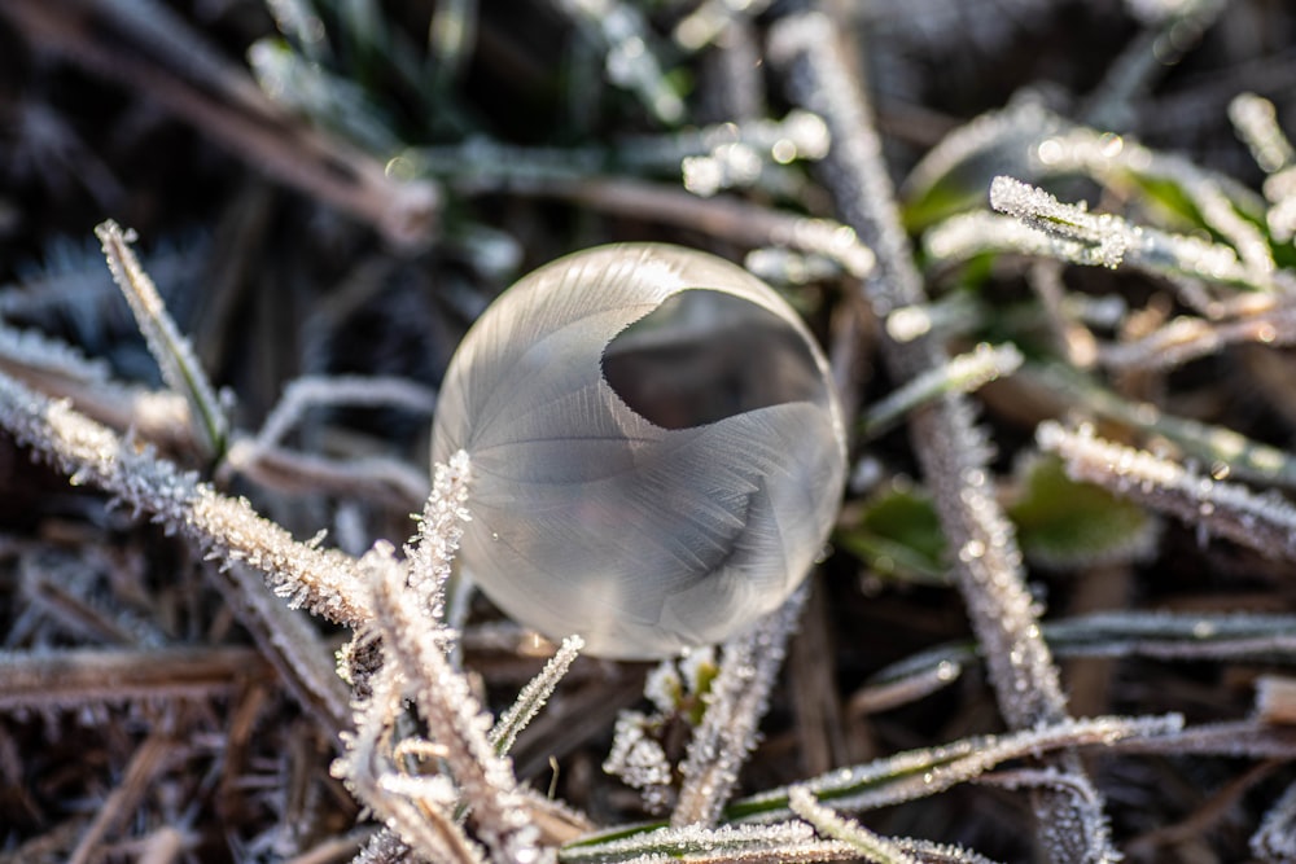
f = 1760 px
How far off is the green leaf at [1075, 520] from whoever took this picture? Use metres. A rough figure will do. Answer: 0.16 m
